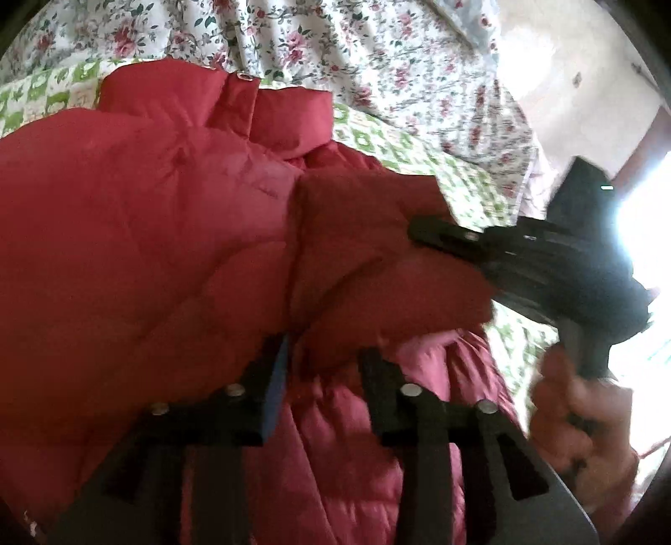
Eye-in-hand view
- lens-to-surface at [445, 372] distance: 17.7 cm
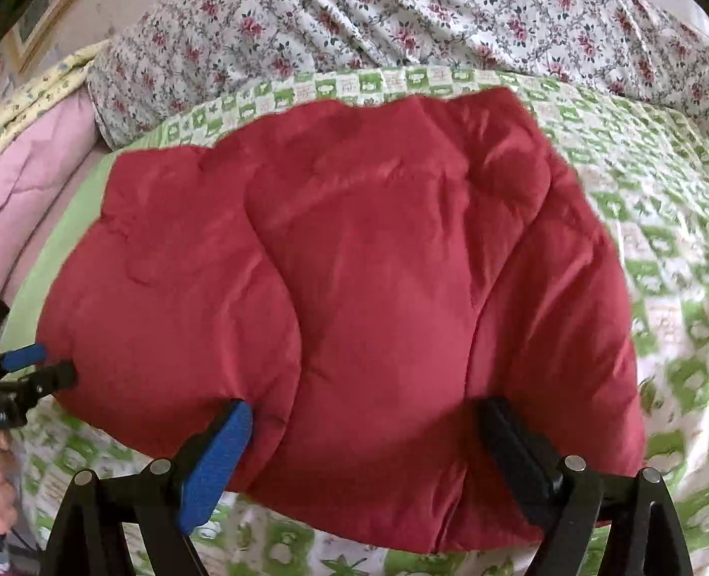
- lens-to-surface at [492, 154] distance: 15.4 cm
